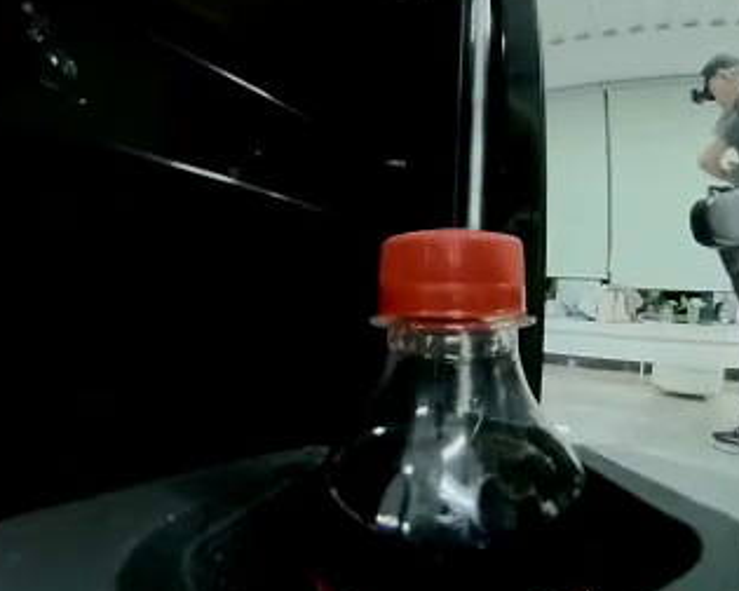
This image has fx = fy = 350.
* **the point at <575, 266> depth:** 276 cm
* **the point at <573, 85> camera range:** 259 cm
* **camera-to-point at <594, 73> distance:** 241 cm
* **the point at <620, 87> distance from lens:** 238 cm
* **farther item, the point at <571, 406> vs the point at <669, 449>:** The point at <571, 406>
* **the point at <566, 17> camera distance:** 210 cm
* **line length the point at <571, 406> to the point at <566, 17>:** 302 cm
